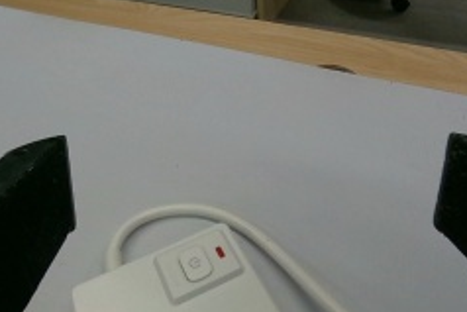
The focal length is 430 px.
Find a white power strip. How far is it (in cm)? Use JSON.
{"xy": [181, 307], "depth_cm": 19.3}
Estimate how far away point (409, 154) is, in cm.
28.3
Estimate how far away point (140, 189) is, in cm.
28.1
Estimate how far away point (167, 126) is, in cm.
32.6
